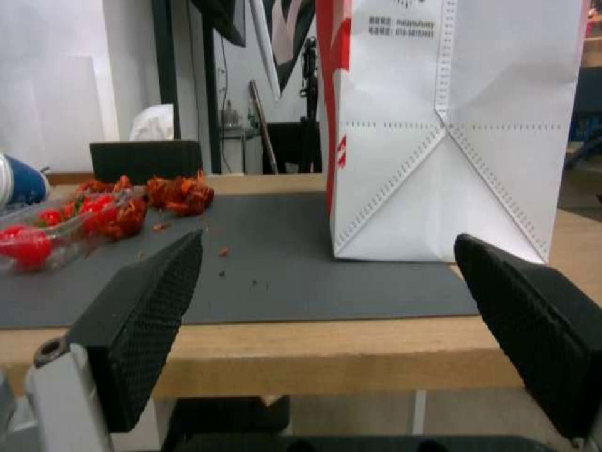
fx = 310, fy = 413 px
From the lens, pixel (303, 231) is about 39 cm away.
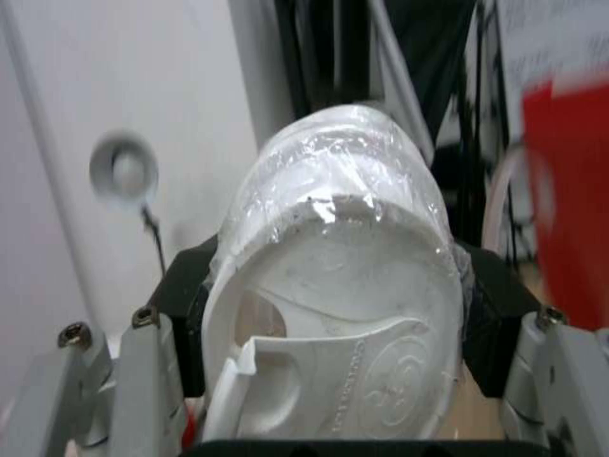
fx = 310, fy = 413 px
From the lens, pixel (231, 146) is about 89 cm away.
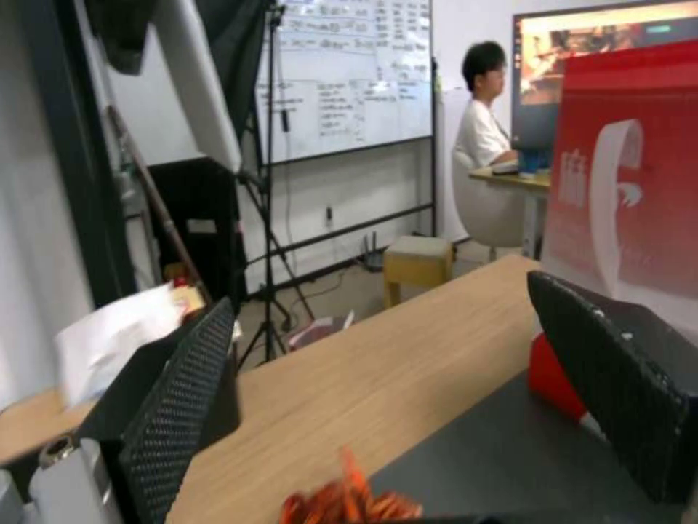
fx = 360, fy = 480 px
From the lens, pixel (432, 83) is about 284 cm away.
